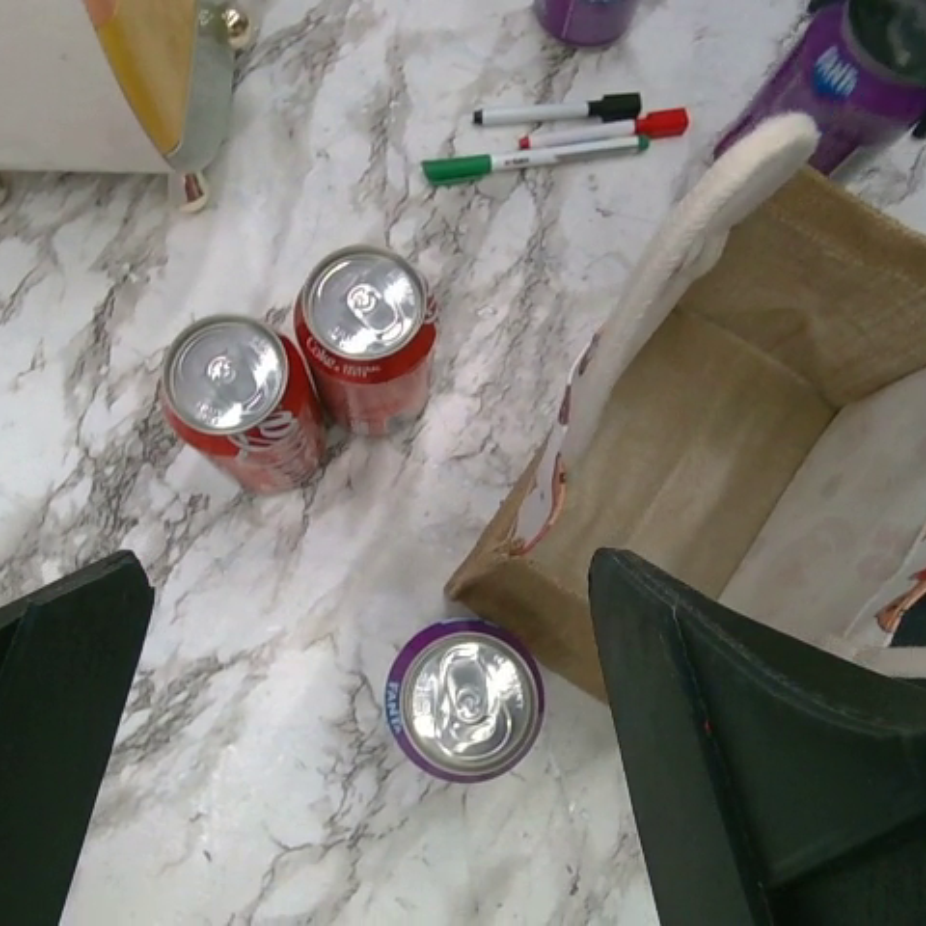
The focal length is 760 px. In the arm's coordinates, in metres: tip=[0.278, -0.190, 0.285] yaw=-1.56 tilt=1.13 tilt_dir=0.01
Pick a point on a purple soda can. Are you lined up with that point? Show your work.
Purple soda can: pixel (871, 62)
Where the gripper would land if lowered straight down: (395, 634)
Gap right in the image ≈ 0.199 m
Gap up in the image ≈ 0.219 m
Image right, in the arm's axes = (cos(yaw), sin(yaw)) = (cos(-1.56), sin(-1.56)) = (0.011, -1.000)
Image up, in the arm's axes = (-sin(yaw), cos(yaw)) = (1.000, 0.011)
Move = gap right × image right + gap up × image up = 0.199 × (0.011, -1.000) + 0.219 × (1.000, 0.011) = (0.221, -0.197) m
Target = tip + move = (0.278, -0.190) + (0.221, -0.197) = (0.499, -0.387) m
Distance to move = √(0.221² + (-0.197)²) = 0.296 m
Lined up (within 0.02 m)? 0.296 ≥ 0.02, so no
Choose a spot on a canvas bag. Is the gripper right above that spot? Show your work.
Canvas bag: pixel (780, 425)
Where the gripper would land if lowered straight down: (395, 634)
Gap right in the image ≈ 0.221 m
Gap up in the image ≈ 0.115 m
Image right, in the arm's axes = (cos(yaw), sin(yaw)) = (cos(-1.56), sin(-1.56)) = (0.011, -1.000)
Image up, in the arm's axes = (-sin(yaw), cos(yaw)) = (1.000, 0.011)
Move = gap right × image right + gap up × image up = 0.221 × (0.011, -1.000) + 0.115 × (1.000, 0.011) = (0.117, -0.220) m
Target = tip + move = (0.278, -0.190) + (0.117, -0.220) = (0.395, -0.410) m
Distance to move = √(0.117² + (-0.220)²) = 0.249 m
Lined up (within 0.02 m)? 0.249 ≥ 0.02, so no
